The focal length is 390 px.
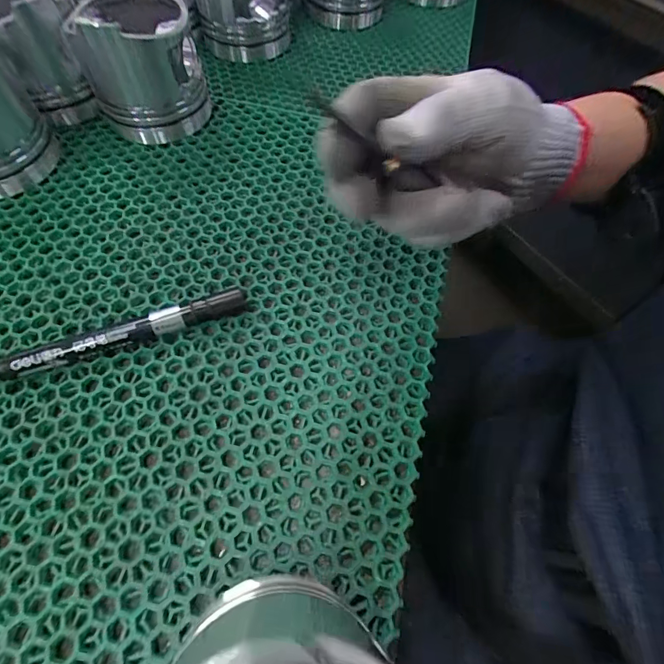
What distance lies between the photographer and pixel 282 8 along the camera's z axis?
361 millimetres

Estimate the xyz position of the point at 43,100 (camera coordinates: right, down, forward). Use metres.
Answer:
(-0.236, -0.190, 0.315)

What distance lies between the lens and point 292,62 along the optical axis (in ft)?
1.32

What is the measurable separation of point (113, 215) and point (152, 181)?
0.04 m

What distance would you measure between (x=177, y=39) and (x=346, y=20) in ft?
0.78

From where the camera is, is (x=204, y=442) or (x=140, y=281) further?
(x=140, y=281)

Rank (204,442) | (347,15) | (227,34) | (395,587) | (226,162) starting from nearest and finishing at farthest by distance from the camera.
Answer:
(395,587), (204,442), (226,162), (227,34), (347,15)

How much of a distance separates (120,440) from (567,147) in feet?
0.96

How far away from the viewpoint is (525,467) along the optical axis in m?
0.28

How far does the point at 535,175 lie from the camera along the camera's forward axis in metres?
0.21

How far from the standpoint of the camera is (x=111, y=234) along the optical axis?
0.931 feet

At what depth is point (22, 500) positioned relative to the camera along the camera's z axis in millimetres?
205

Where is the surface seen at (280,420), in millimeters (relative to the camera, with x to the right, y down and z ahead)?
(-31, 52, 232)

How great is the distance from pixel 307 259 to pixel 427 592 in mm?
278

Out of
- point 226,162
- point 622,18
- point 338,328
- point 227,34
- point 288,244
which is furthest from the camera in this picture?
point 622,18

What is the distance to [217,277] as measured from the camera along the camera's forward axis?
0.27 m

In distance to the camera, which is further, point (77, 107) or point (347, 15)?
point (347, 15)

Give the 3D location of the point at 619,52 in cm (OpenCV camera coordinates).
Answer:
(70.2, -68.5, 94.8)

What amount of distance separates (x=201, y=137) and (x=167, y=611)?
0.33 metres

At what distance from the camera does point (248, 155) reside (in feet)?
1.08

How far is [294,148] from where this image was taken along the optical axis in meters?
0.33

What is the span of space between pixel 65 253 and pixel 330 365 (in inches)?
7.99
